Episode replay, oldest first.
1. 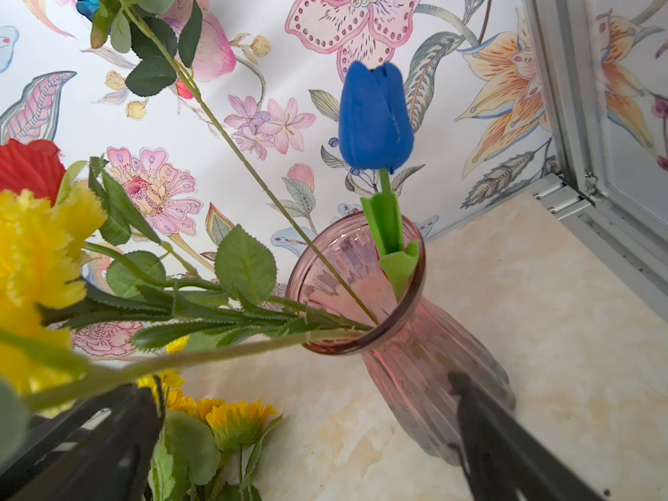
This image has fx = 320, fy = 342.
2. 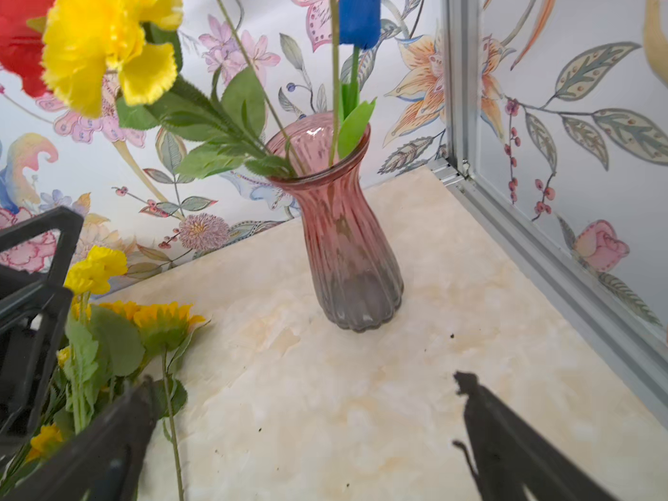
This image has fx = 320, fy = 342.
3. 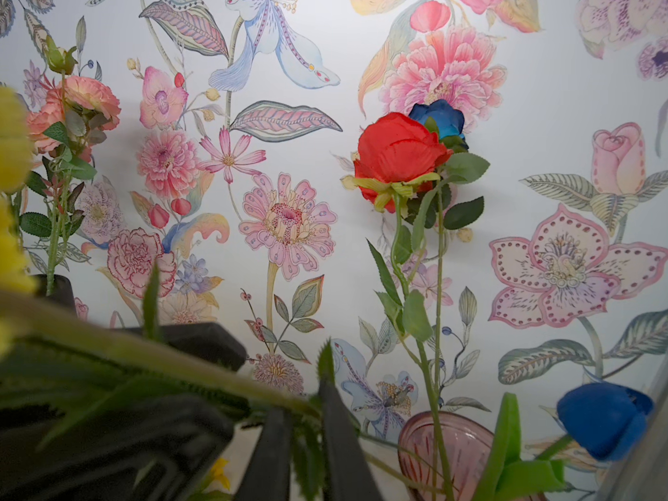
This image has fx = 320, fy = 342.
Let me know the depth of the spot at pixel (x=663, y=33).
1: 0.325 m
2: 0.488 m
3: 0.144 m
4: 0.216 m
1: 0.325 m
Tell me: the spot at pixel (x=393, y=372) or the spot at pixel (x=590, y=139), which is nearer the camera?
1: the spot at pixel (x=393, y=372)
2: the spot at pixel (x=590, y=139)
2: the spot at pixel (x=590, y=139)
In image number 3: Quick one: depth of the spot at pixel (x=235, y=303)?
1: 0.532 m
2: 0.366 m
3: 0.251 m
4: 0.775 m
1: 0.532 m
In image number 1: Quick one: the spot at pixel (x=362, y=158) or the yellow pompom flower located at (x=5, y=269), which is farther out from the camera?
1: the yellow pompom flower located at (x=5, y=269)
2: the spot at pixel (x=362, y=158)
2: the spot at pixel (x=362, y=158)
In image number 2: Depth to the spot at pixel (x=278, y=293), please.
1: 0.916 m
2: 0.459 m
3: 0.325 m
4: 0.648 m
2: 0.459 m
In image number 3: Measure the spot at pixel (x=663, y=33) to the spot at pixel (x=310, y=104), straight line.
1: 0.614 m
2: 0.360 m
2: 0.360 m
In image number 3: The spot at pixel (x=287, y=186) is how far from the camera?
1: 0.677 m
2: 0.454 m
2: 0.454 m
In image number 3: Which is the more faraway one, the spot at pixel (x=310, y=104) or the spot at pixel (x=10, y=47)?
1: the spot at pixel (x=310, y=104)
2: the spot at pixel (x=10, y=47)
2: the spot at pixel (x=10, y=47)
